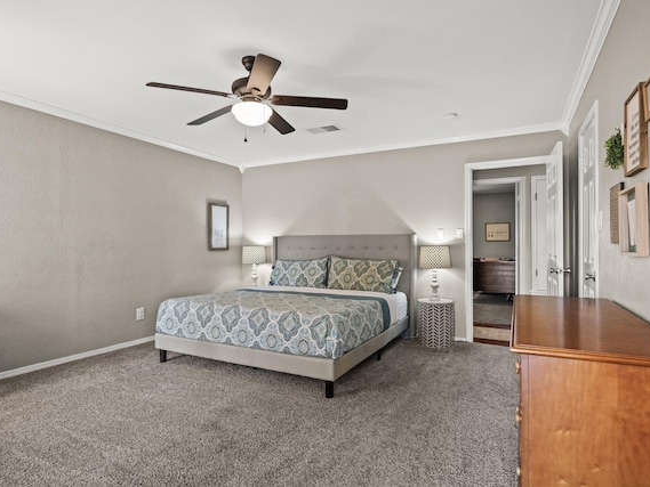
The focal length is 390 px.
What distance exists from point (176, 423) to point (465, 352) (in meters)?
2.86

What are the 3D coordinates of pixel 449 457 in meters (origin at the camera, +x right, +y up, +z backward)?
(0.67, -1.15, -2.09)

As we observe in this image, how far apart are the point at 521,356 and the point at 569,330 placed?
12.7 inches

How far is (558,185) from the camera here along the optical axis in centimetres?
329

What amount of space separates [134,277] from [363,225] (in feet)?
9.32

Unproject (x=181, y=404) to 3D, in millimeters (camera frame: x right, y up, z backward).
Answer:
(-1031, -1156, -2836)

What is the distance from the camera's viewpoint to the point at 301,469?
202 centimetres

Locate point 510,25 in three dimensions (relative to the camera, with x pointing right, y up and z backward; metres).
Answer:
(1.11, 1.31, -2.32)

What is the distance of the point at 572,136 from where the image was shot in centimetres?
362

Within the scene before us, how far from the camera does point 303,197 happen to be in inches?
222

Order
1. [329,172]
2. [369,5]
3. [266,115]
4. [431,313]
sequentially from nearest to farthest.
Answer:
[369,5], [266,115], [431,313], [329,172]

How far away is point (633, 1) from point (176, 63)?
2.70m

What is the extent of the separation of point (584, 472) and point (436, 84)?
2865 mm

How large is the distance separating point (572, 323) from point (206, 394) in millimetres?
2569

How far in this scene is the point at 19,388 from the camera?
3188 millimetres

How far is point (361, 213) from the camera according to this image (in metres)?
5.21

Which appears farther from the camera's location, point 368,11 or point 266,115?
point 266,115

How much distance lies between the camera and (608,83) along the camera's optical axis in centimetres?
226

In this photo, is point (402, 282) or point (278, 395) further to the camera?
point (402, 282)

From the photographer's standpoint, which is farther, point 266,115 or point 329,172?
point 329,172

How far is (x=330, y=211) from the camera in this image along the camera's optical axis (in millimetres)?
5445

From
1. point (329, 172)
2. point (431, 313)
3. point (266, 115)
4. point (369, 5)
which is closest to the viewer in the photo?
point (369, 5)

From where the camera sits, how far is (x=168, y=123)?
13.7 ft
